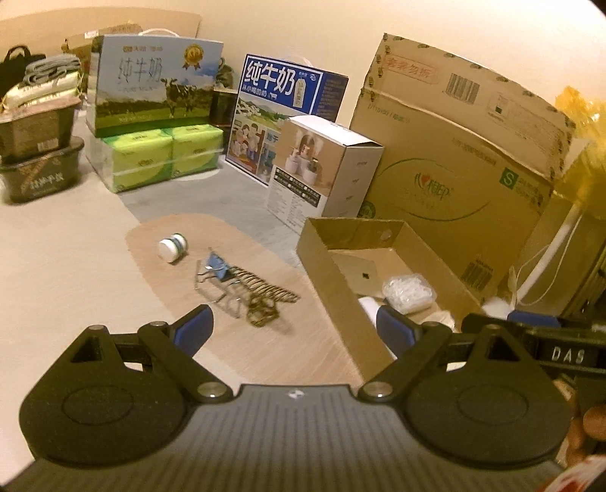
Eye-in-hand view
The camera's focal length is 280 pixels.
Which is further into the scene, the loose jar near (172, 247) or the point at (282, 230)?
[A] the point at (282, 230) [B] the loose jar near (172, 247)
A
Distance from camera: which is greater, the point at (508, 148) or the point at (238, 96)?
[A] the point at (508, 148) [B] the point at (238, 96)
B
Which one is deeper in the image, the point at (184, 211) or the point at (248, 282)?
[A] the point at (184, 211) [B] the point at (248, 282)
A
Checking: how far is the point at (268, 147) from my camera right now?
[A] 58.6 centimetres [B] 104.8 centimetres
A
